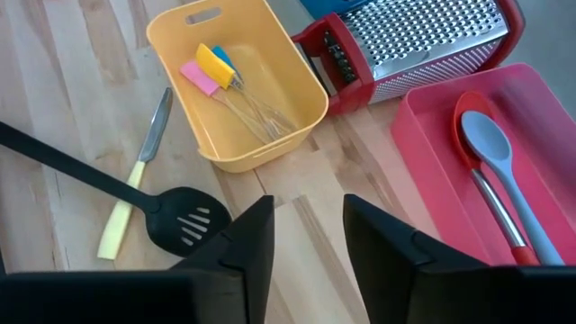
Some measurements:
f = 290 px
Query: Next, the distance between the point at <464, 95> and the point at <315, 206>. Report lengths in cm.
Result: 24.3cm.
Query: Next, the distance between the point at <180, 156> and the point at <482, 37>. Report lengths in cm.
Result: 37.5cm.
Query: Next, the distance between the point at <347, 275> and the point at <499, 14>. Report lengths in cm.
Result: 33.7cm.
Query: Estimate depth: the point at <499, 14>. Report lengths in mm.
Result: 325mm.
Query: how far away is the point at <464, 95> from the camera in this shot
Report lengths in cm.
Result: 37.8cm.
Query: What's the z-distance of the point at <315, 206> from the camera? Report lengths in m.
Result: 0.345m.
